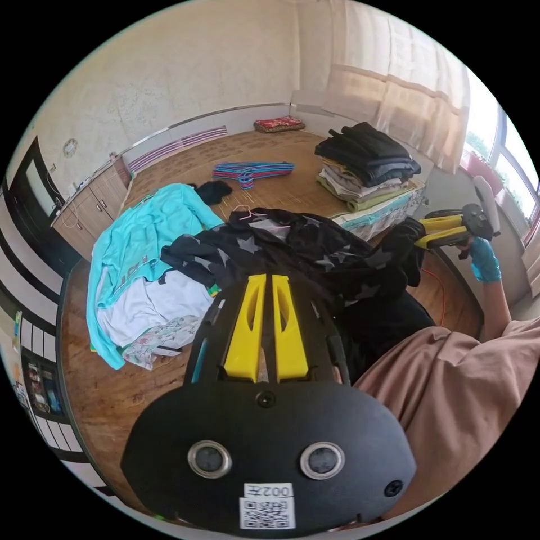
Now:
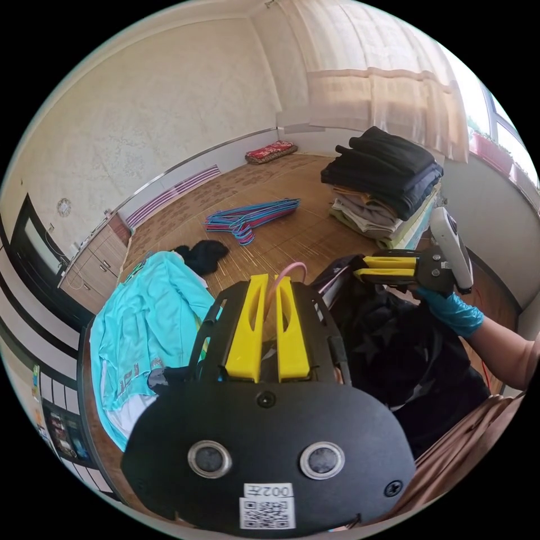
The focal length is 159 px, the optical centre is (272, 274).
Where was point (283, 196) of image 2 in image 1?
[283, 160]
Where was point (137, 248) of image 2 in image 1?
[139, 188]
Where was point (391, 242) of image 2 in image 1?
[357, 205]
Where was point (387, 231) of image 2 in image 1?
[356, 196]
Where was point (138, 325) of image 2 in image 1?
[147, 234]
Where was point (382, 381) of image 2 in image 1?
[334, 273]
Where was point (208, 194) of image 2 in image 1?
[214, 150]
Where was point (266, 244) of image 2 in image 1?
[263, 190]
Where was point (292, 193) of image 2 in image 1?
[290, 159]
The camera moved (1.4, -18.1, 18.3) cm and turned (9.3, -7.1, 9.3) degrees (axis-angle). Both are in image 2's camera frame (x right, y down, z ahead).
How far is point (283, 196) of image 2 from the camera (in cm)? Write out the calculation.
Match in image 1: (283, 160)
Lens distortion: too large to triangulate
Depth ≈ 91.9 cm
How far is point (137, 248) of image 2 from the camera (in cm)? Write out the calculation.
Match in image 1: (139, 188)
Lens distortion: too large to triangulate
Depth ≈ 111.5 cm
